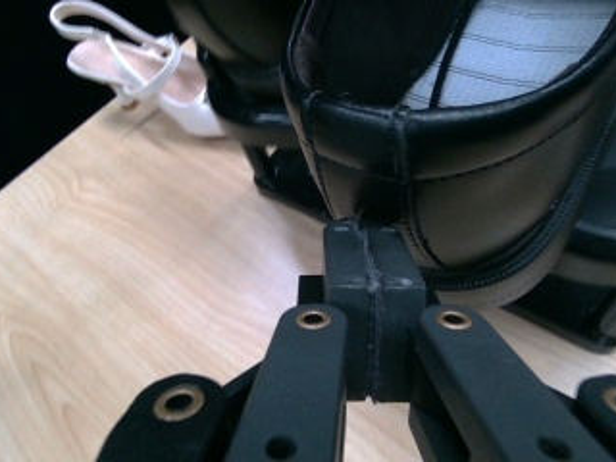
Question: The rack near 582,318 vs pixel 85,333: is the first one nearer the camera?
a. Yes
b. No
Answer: a

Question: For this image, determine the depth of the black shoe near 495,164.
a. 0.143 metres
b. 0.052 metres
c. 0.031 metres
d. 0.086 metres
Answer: d

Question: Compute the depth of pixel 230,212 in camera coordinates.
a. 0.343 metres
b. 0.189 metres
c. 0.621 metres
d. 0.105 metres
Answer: a

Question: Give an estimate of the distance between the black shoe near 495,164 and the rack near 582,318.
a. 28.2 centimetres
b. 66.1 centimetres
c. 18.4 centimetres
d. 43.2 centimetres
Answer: c

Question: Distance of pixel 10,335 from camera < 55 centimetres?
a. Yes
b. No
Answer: a

